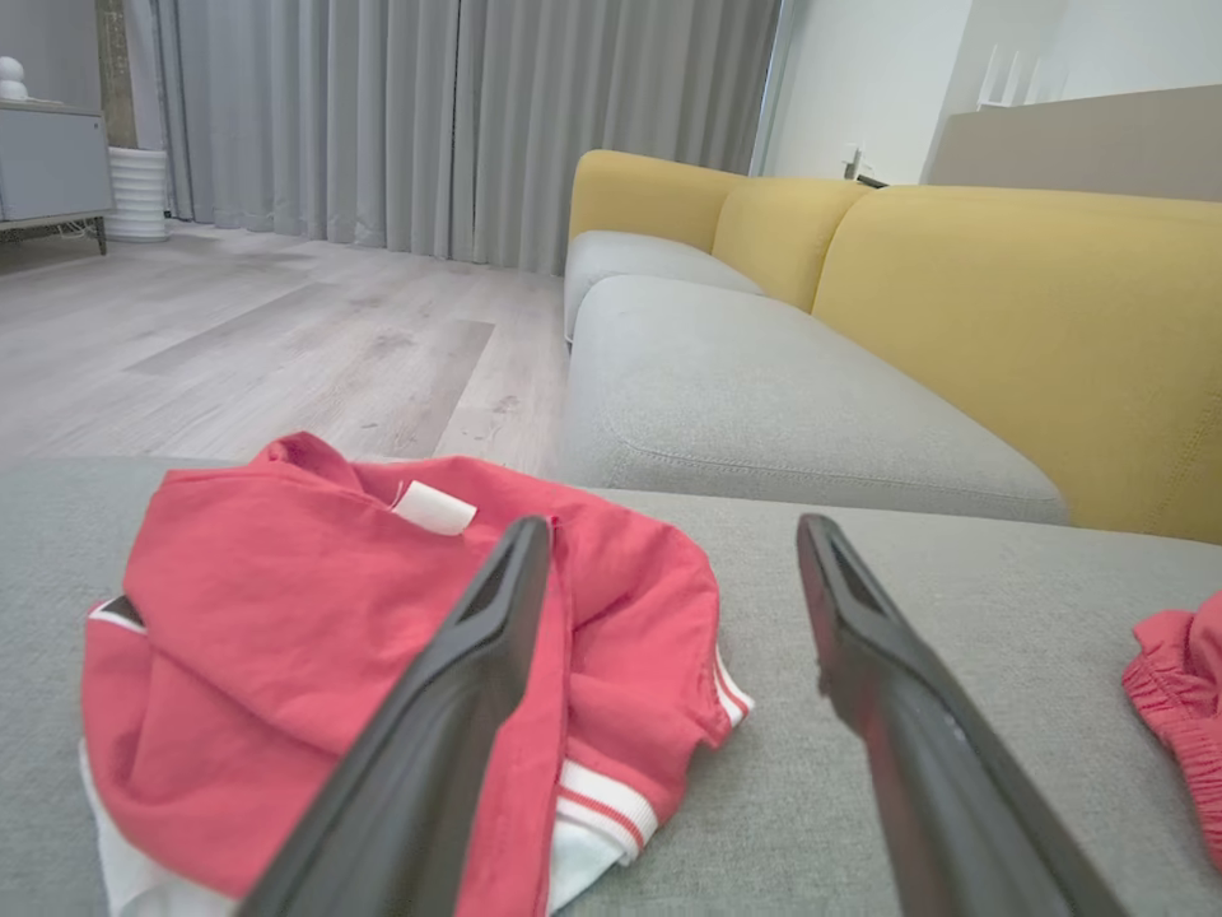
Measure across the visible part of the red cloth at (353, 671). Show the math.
True size ≈ 20.6 cm
Opposite edges: (86, 652), (745, 699)
Size in the image = √((745 - 86)² + (699 - 652)²) = 661 px
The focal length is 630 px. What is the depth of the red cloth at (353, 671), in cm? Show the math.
Depth = focal length × true size / size in the image = 630 × 20.6 / 661 = 19.6 cm
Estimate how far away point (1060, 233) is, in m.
0.86
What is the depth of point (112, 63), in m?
2.23
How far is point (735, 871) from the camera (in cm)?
18.6
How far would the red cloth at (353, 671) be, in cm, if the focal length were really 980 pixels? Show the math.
Depth = focal length × true size / size in the image = 980 × 20.6 / 661 = 30.5 cm
